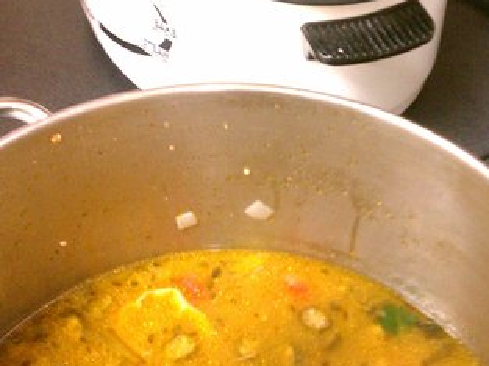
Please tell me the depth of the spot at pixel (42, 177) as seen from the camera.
About 129 centimeters
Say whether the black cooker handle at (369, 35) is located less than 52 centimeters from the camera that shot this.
No
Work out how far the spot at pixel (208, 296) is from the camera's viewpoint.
About 139 centimeters
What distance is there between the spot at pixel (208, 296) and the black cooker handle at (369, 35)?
About 28 centimeters
